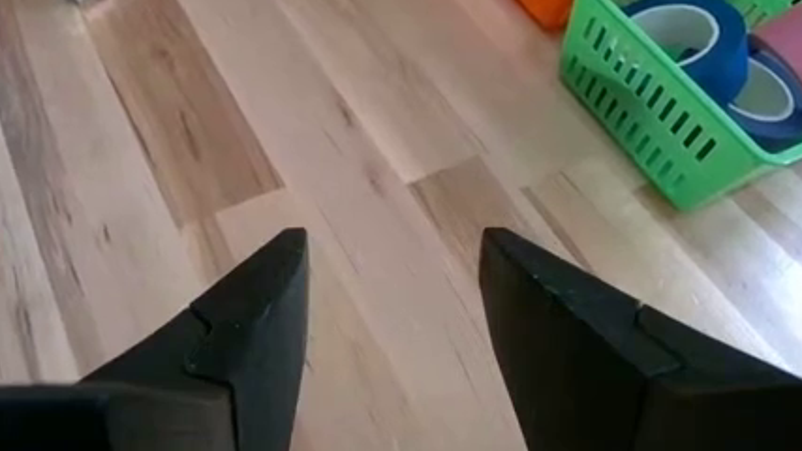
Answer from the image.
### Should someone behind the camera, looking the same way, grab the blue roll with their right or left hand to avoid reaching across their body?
Right.

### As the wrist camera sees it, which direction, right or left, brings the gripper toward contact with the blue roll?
Right.

